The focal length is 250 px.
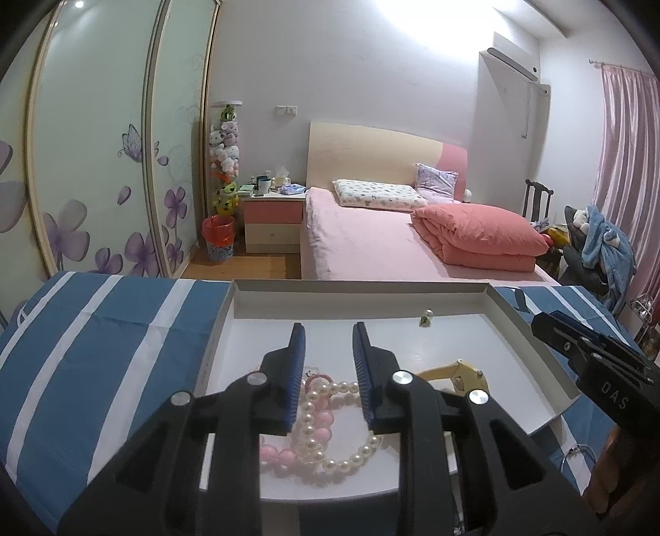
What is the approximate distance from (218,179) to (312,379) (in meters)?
1.976

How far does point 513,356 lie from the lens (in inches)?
8.80

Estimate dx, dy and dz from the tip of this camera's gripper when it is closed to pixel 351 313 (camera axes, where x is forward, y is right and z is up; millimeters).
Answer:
(142, 24, -14)

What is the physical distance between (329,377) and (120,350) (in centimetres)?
21.0

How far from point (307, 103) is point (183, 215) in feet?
4.217

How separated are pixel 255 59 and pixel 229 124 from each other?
644mm

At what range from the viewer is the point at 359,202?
166.4 cm

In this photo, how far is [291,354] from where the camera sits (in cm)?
9.2

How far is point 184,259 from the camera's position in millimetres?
1642

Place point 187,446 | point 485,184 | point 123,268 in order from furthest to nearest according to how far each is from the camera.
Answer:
point 485,184
point 123,268
point 187,446

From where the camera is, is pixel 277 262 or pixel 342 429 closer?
pixel 342 429

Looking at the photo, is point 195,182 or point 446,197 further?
point 446,197

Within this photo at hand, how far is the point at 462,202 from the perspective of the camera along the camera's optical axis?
83.88 inches

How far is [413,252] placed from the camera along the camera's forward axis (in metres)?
1.181

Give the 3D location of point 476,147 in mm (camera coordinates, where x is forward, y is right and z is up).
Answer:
(2000, 1458, 1205)

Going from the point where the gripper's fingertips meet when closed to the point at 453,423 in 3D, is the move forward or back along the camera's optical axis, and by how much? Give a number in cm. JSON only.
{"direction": "back", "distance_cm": 7.0}

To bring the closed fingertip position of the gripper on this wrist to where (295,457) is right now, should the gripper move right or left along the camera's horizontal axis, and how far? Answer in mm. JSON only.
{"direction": "left", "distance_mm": 21}

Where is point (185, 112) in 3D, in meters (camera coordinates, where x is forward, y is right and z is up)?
(1.308, -1.002, 1.095)

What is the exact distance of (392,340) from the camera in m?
0.246

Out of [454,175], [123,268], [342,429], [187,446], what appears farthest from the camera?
[454,175]

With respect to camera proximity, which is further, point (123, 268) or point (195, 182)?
point (195, 182)

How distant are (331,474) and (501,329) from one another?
0.261 metres

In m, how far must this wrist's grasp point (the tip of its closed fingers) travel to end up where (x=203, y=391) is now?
0.103

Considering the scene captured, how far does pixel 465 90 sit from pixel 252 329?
8.801 ft

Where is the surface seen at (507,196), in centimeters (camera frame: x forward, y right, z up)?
(227.9, 202.9, 83.2)

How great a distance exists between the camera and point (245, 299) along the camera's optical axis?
0.256 m

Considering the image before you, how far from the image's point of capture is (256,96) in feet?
5.321
